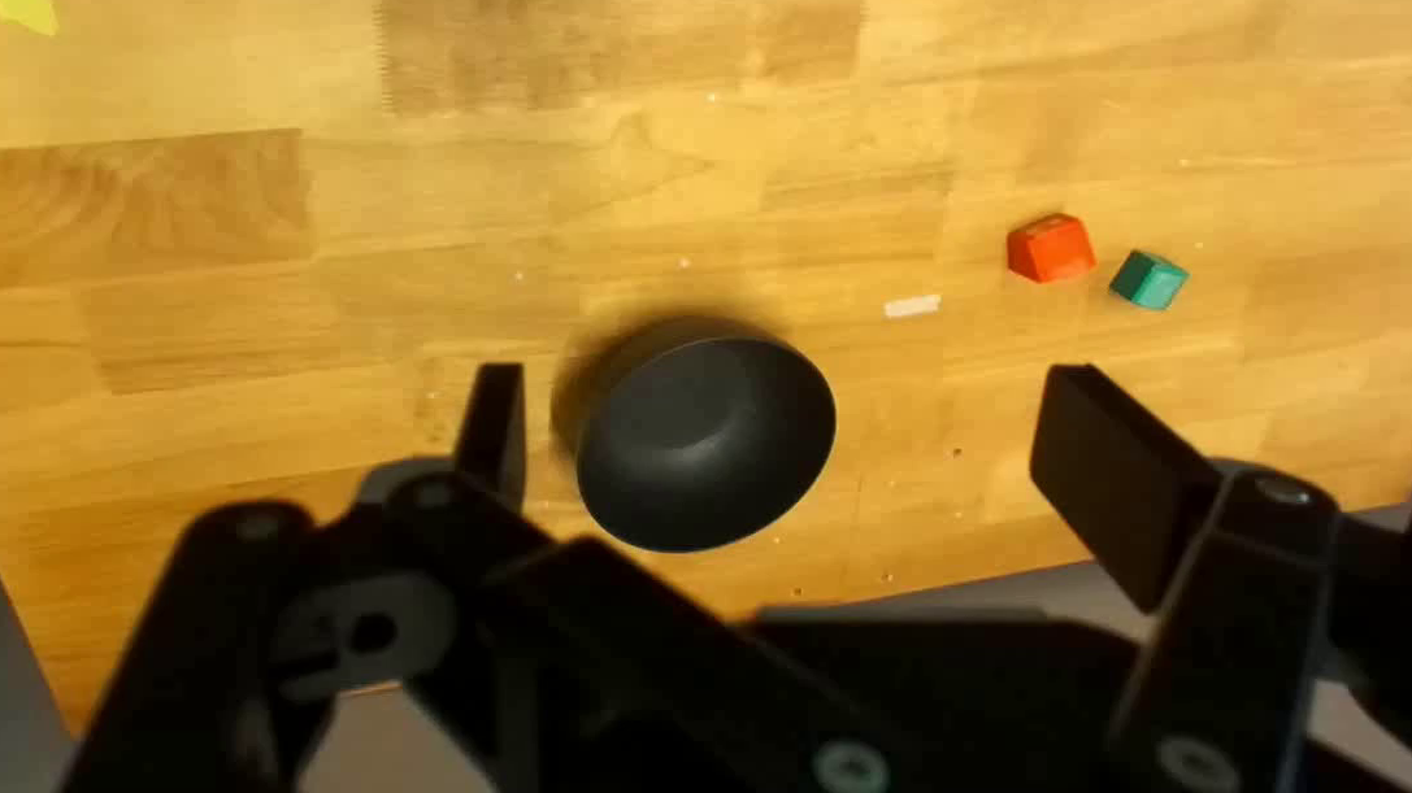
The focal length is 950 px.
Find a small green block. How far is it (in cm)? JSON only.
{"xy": [1148, 282], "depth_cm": 66.3}
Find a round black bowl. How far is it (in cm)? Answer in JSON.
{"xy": [708, 443], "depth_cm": 66.1}
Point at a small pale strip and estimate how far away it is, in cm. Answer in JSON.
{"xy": [912, 305], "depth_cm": 64.1}
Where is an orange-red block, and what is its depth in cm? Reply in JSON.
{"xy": [1051, 248], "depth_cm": 62.7}
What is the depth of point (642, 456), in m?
0.651
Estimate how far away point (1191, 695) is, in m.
0.074
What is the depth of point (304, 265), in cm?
53.6
